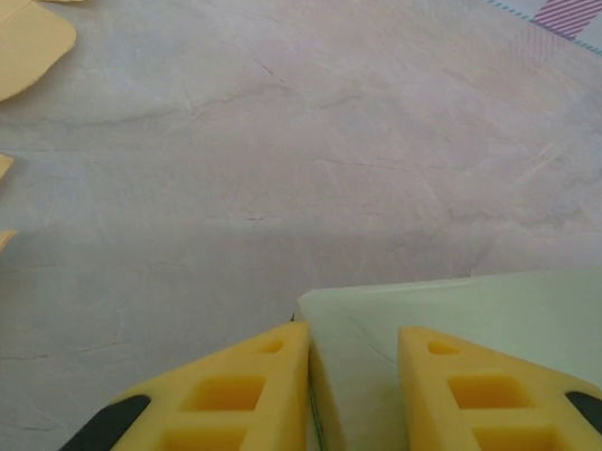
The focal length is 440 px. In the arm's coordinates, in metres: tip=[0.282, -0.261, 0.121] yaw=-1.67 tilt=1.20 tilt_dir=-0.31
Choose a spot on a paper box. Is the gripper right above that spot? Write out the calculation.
Paper box: at (504, 328)
Spot straight below the gripper: (355, 350)
Offset right in the picture ≈ 0.044 m
Offset up in the picture ≈ 0.012 m
Picture right, in the arm's axes = (cos(yaw), sin(yaw)) = (cos(-1.67), sin(-1.67)) = (-0.099, -0.995)
Picture up, in the arm's axes = (-sin(yaw), cos(yaw)) = (0.995, -0.099)
Move = offset right · picture right + offset up · picture up = 0.044 · (-0.099, -0.995) + 0.012 · (0.995, -0.099) = (0.008, -0.045) m
Target = tip + move = (0.282, -0.261) + (0.008, -0.045) = (0.290, -0.306) m
Length of the move = √(0.008² + (-0.045)²) = 0.046 m
Lined up (within 0.02 m)? 0.046 ≥ 0.02, so no
